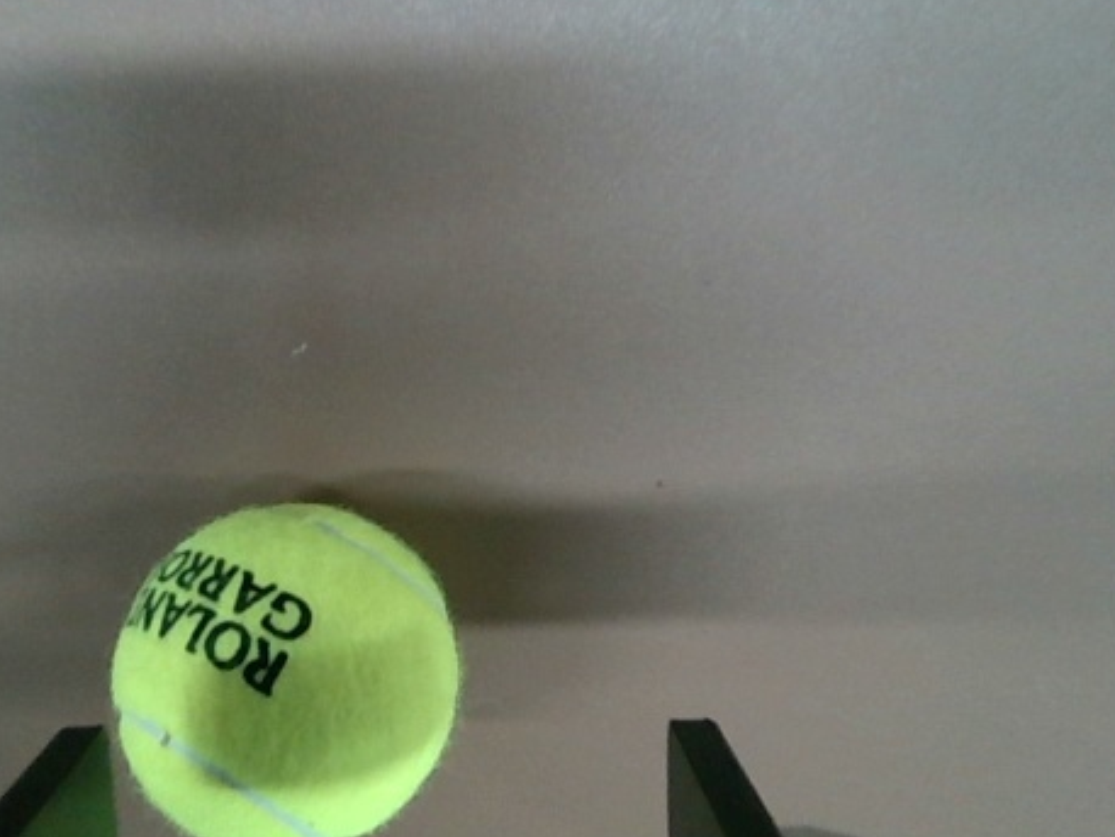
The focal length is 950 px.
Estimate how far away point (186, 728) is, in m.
0.163
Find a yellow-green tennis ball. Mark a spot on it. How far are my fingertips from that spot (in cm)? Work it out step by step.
Where the fingertips would meet: at (391, 743), depth ≈ 16.4 cm
Yellow-green tennis ball: at (288, 653), depth ≈ 16.2 cm
Ahead = object depth − fingertip depth = 16.2 − 16.4 = -0.2 cm
Right of the fingertips ≈ -1.8 cm
Down from the fingertips ≈ -1.6 cm
Total distance = √(ahead² + right² + down²) = √((-0.2)² + (-1.8)² + (-1.6)²) = 2.4 cm
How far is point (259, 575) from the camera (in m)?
0.170
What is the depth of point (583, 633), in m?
0.224
